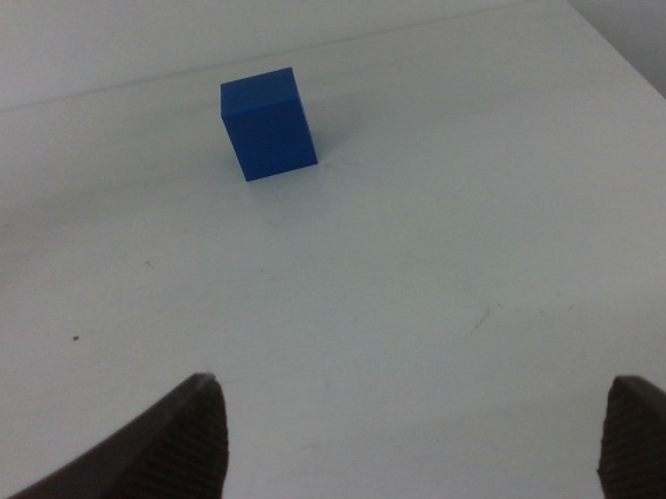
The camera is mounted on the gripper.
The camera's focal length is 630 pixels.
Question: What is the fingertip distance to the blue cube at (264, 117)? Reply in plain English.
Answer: My estimate: 32.2 centimeters.

